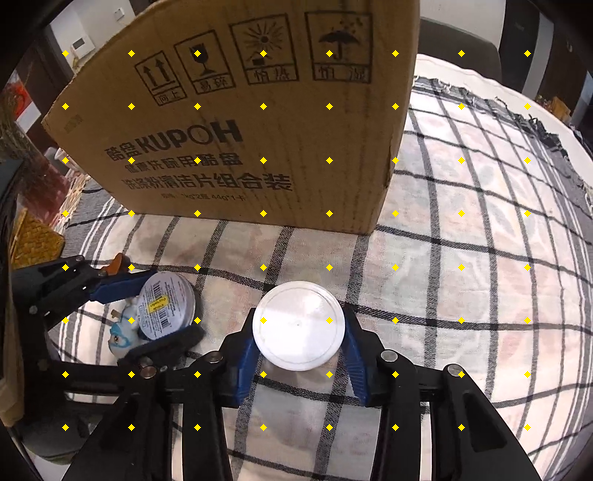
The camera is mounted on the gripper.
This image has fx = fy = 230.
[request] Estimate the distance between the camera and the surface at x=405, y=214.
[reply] 15.1 centimetres
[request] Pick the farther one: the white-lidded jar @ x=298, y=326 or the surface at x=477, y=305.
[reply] The surface at x=477, y=305
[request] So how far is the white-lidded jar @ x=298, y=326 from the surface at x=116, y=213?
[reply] 25.4 centimetres
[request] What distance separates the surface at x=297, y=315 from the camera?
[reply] 9.3 centimetres
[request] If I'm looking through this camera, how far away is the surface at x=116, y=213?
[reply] 20.1 centimetres
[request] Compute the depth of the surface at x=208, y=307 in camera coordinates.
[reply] 14.3 centimetres
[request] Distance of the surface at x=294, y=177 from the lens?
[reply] 10.2 centimetres
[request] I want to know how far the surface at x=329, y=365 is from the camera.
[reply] 11.9 centimetres
